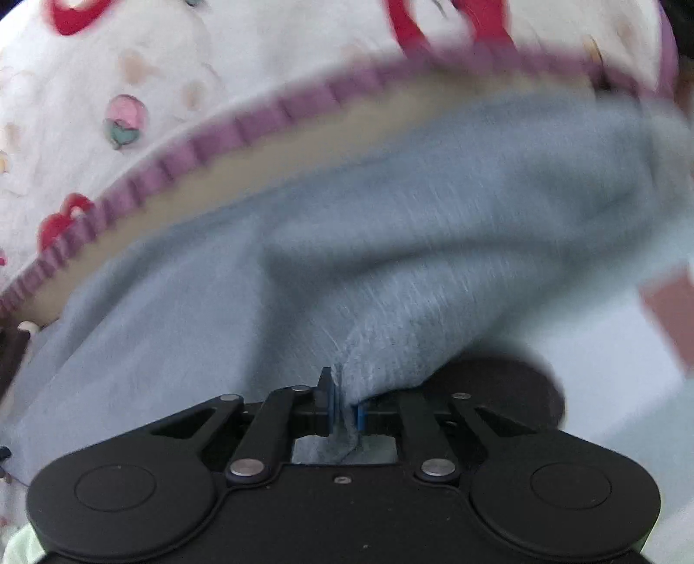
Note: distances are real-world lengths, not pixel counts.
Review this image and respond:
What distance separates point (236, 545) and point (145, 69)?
0.423 m

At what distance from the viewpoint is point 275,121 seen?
0.323 m

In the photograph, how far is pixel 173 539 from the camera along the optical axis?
0.114 feet

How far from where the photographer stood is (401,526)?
0.138 feet

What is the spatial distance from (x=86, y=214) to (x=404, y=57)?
48.7cm

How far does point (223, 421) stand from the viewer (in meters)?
0.075

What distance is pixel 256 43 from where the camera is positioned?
0.252 m

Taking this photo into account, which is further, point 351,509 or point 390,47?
point 390,47

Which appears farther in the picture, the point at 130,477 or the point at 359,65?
the point at 359,65

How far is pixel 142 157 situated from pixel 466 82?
0.409 metres

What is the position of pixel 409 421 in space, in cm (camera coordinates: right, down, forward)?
(1.9, 3.1, 7.5)

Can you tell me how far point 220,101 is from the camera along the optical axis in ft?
0.974

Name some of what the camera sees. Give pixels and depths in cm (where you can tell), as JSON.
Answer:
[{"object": "tan strip", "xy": [278, 161], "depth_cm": 36.0}, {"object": "grey garment", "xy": [391, 243]}, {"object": "white patterned cloth", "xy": [182, 65], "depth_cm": 25.7}]

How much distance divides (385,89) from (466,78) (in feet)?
0.322

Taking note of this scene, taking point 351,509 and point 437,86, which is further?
point 437,86

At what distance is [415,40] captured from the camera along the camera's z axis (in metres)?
0.246

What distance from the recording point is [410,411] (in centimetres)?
8.2

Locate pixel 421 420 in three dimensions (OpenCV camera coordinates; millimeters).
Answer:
(22, 31, 76)
